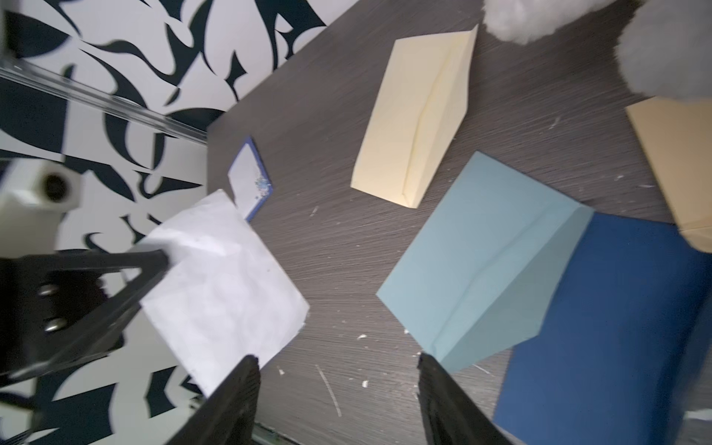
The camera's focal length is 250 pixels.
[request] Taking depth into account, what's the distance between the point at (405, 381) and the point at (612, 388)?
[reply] 197mm
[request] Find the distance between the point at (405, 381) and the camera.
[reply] 327mm
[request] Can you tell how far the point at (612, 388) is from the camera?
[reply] 211mm
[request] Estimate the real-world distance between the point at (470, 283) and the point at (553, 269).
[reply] 77mm
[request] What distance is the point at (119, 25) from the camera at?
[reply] 469mm
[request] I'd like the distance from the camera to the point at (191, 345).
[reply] 174mm
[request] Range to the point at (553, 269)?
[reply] 241mm
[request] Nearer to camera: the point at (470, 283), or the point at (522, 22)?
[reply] The point at (522, 22)
